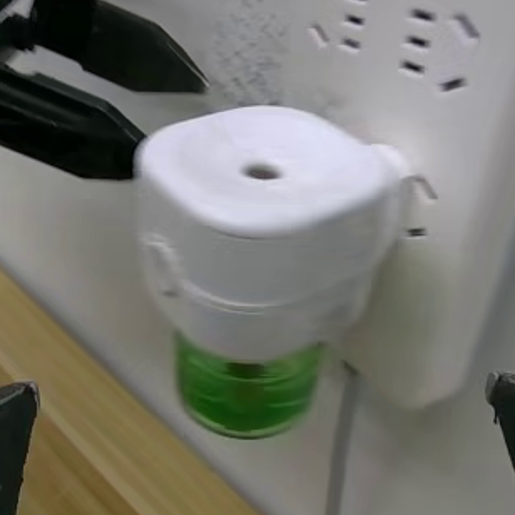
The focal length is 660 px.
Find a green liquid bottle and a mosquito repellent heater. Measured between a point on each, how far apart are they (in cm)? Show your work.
Green liquid bottle: pixel (251, 382), depth: about 18.3 cm
Mosquito repellent heater: pixel (266, 211), depth: about 14.7 cm
Gap in the image plane: about 4.1 cm
Depth gap = 18.3 - 14.7 = 3.6 cm
Total distance = sqrt(gap in the image plane^2 + depth gap^2) = sqrt(4.1^2 + 3.6^2) = 5.5 cm
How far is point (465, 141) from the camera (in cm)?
17.2
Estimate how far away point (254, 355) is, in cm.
17.1
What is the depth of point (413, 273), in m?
0.203
